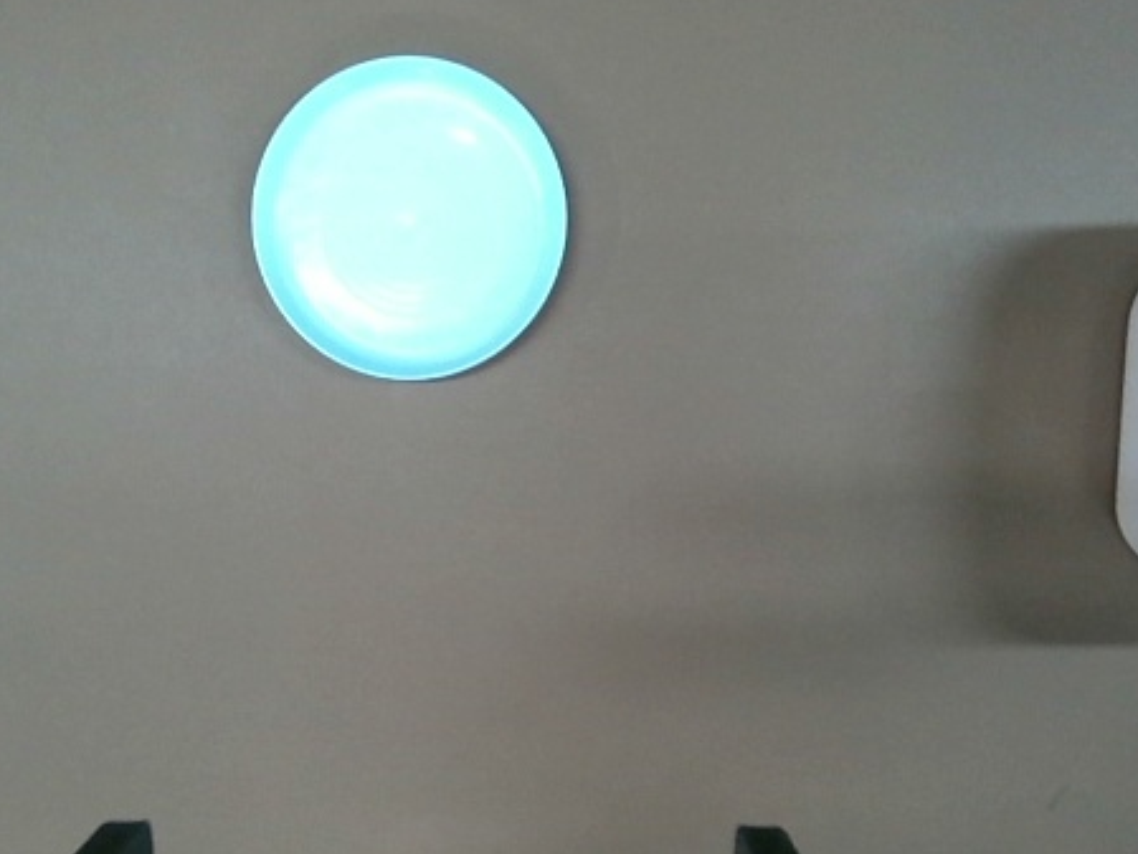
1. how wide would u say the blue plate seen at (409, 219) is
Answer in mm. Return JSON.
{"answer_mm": 185}
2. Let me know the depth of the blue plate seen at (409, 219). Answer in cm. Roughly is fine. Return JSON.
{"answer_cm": 59}
